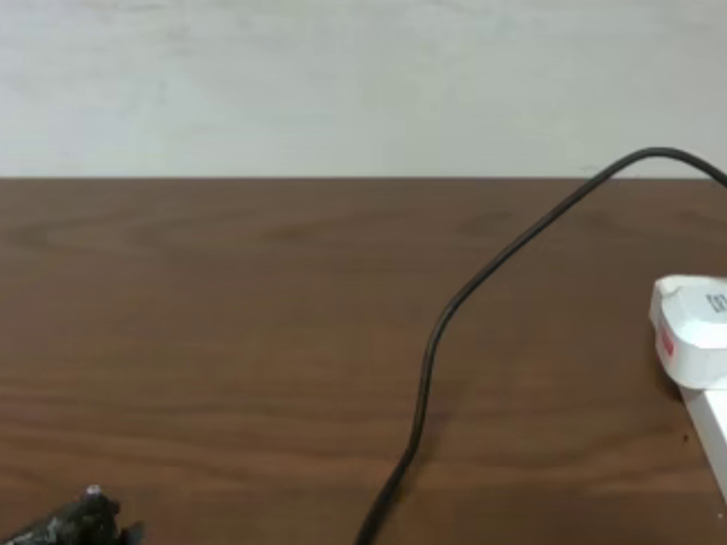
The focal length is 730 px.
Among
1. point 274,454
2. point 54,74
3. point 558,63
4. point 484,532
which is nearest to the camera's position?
point 484,532

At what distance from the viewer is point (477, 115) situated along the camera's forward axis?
586 mm

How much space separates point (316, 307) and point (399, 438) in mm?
130

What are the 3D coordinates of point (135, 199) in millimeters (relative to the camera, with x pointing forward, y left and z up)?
(619, 180, 58)

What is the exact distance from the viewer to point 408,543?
0.293m

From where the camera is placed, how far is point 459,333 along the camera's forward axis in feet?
1.365

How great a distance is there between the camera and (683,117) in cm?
55.9

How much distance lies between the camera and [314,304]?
0.457 metres

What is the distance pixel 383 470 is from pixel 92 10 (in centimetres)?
44.4

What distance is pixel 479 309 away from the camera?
43.7 centimetres

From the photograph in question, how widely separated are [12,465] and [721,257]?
1.401 ft

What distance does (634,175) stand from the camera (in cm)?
58.6

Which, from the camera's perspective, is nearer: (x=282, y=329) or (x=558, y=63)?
(x=282, y=329)

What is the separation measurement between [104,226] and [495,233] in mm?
295

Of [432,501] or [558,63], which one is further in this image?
[558,63]

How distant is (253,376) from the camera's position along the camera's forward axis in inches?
15.80

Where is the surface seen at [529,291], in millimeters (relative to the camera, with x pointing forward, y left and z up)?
(447, -105, -12)

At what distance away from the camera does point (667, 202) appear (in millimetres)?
541

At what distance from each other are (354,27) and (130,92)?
19.1 centimetres

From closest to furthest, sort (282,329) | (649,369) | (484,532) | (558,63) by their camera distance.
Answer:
(484,532), (649,369), (282,329), (558,63)

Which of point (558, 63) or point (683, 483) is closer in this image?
point (683, 483)

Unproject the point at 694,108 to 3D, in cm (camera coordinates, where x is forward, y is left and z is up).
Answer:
(55.4, -26.6, 13.3)

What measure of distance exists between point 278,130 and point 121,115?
12.8 cm
